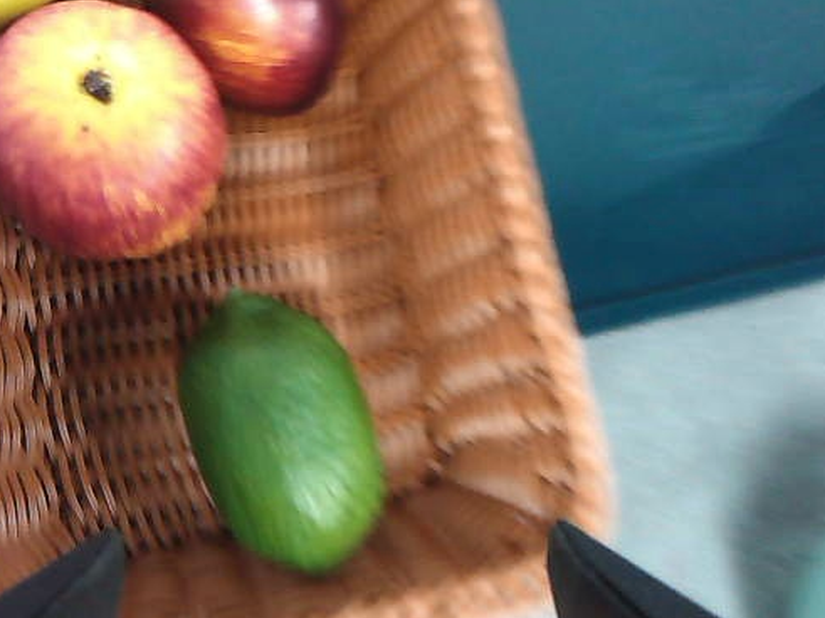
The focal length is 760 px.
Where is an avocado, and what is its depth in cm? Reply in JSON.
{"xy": [276, 408], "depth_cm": 20.9}
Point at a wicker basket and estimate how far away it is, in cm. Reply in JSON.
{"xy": [14, 363], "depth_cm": 24.1}
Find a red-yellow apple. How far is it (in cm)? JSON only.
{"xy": [96, 109], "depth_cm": 19.8}
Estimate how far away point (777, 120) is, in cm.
32.8
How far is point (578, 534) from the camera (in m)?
0.115
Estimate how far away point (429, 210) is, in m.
0.263
